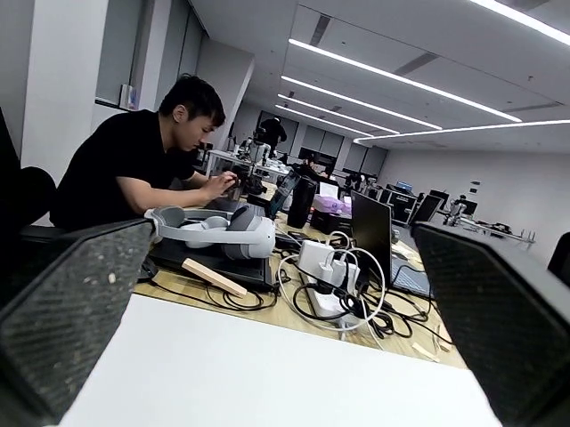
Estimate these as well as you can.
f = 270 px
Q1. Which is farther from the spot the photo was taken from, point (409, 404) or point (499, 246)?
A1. Point (409, 404)

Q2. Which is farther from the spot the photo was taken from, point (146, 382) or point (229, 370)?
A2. Point (229, 370)

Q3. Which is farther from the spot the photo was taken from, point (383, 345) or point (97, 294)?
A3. Point (383, 345)

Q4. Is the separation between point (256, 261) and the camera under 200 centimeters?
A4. Yes

